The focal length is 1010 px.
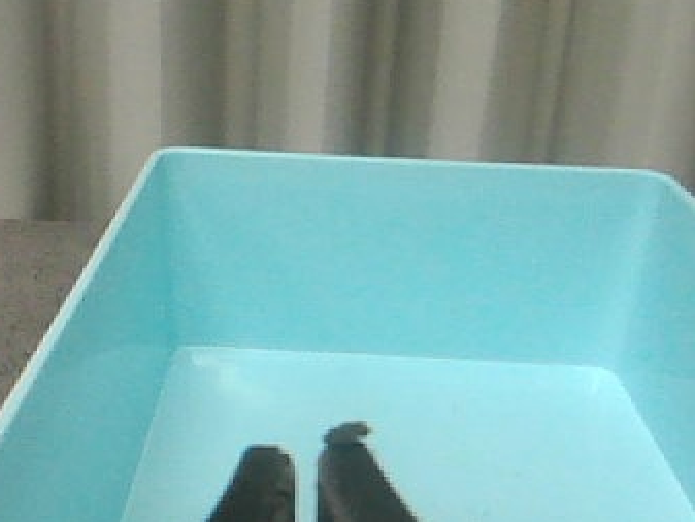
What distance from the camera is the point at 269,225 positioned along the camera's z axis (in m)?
0.477

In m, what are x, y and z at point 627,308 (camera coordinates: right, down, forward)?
(0.132, 0.022, 0.487)

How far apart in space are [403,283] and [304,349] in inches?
2.33

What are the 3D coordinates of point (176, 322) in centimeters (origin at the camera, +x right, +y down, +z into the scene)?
(-8.3, 3.0, 49.1)

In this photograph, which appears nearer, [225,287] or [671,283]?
[671,283]

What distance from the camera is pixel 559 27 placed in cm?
67.2

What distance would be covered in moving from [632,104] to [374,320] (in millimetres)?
281

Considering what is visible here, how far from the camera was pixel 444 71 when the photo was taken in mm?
656

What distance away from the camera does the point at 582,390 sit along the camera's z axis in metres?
0.483

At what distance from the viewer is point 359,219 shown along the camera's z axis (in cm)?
47.6

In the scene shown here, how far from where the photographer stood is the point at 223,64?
0.676 meters

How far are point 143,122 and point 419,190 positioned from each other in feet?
0.812

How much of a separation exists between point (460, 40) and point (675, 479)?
1.074 feet

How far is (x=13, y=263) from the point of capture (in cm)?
59.7

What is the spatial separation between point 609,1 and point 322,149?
204mm

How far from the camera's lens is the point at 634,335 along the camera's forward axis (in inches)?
18.88

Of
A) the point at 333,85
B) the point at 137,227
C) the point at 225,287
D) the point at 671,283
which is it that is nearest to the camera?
the point at 137,227

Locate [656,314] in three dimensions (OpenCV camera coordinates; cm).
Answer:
(13.5, 2.4, 45.4)

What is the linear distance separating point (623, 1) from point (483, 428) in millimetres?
336

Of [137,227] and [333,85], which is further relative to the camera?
[333,85]

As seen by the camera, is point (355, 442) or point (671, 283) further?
point (671, 283)

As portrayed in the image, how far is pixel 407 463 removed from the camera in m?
0.416

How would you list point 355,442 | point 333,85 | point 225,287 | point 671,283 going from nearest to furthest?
point 355,442 < point 671,283 < point 225,287 < point 333,85
